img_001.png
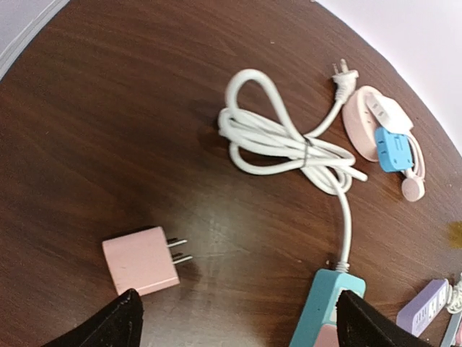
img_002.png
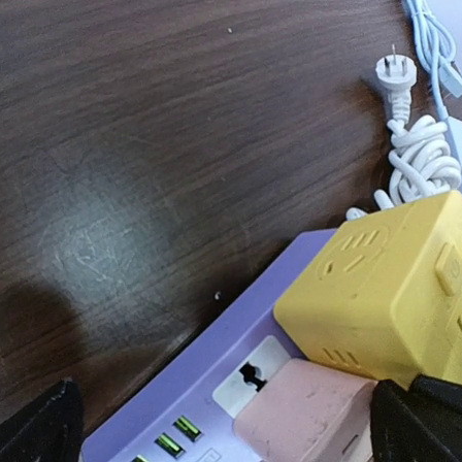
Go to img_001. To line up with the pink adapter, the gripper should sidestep left.
